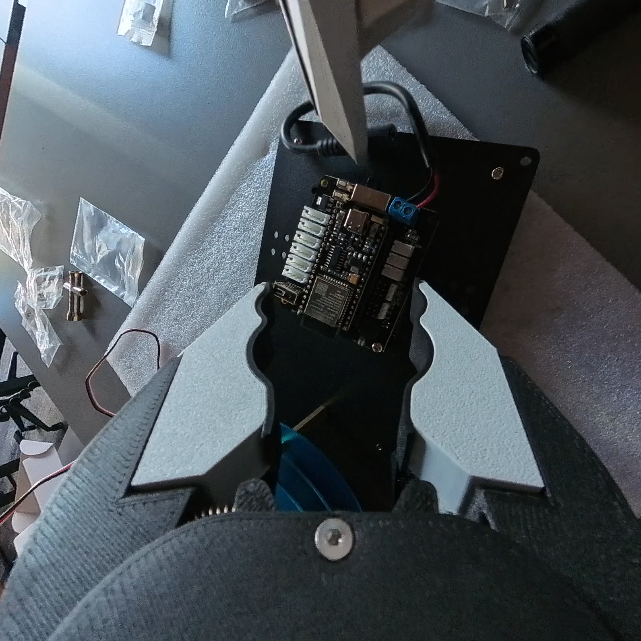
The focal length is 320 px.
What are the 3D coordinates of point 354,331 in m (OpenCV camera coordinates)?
(0.017, 0.005, 0.153)

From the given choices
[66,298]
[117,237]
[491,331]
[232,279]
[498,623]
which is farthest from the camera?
[66,298]

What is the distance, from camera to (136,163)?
254 millimetres

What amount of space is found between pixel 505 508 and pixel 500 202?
123 millimetres

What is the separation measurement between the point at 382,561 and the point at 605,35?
0.193 meters

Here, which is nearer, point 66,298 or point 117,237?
point 117,237

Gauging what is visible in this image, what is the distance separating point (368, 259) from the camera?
0.451ft

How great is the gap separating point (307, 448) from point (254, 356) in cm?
7.2

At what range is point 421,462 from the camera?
0.230 ft

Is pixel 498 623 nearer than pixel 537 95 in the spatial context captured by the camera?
Yes

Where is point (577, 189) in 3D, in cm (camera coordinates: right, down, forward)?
(11.0, -5.6, 12.9)

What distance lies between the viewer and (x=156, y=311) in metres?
0.263

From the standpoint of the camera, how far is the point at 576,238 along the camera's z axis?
0.427 feet

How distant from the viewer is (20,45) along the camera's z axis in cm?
30.0

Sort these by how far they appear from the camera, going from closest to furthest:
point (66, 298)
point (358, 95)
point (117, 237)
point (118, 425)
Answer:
point (118, 425) → point (358, 95) → point (117, 237) → point (66, 298)

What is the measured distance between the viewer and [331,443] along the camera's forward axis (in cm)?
19.6

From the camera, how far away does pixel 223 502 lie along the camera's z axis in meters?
0.070

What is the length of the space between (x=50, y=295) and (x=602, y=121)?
0.430 meters

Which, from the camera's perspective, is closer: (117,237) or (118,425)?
(118,425)

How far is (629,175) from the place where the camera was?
120 millimetres

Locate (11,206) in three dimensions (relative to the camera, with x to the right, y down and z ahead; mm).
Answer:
(-288, -108, 326)

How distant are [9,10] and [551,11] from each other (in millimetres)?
431

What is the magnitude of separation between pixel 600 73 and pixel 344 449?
21.3 cm
